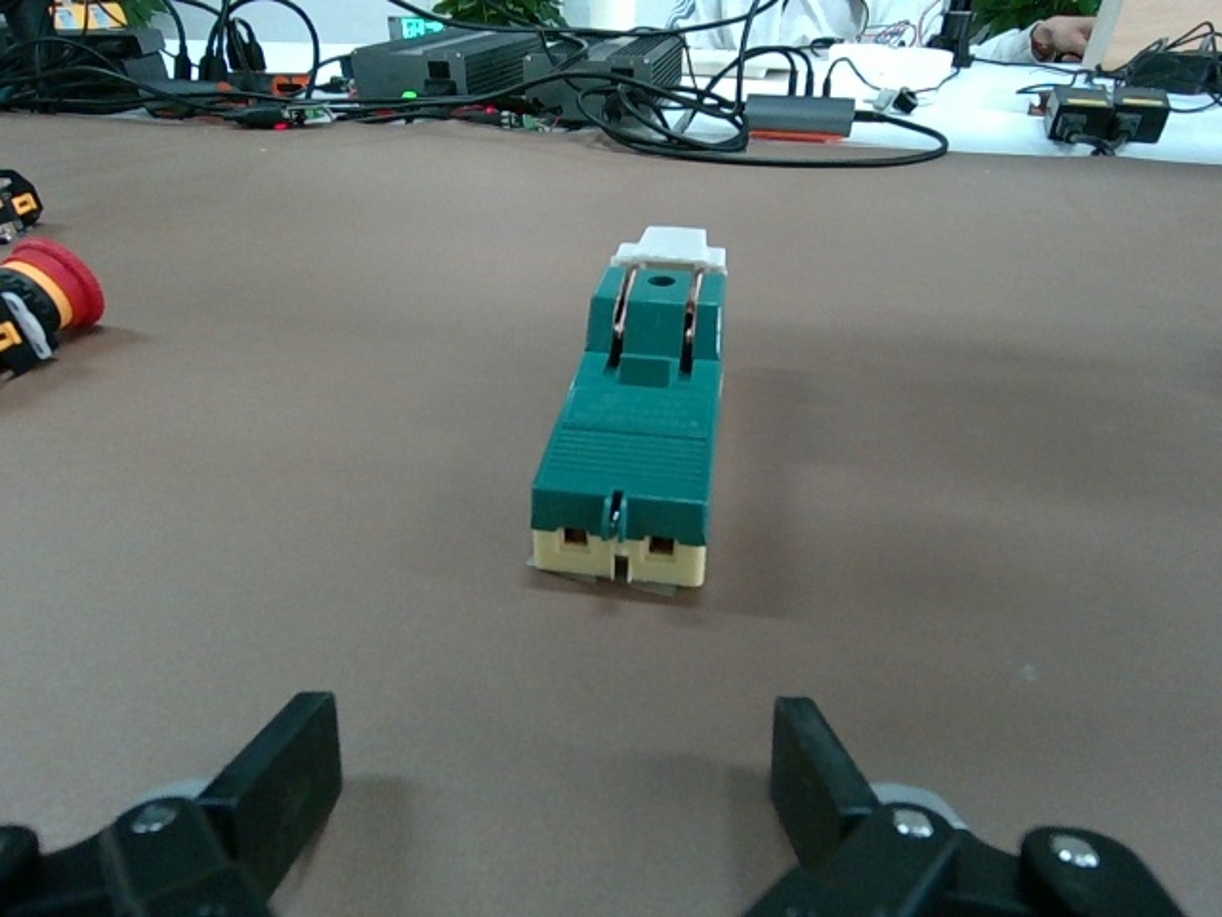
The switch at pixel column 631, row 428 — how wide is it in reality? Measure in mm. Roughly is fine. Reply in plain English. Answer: A gripper closing on the switch at pixel column 631, row 428 needs an opening of about 44mm.
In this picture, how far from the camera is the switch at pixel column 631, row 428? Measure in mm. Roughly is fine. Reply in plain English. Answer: The switch at pixel column 631, row 428 has a depth from the camera of 201mm.
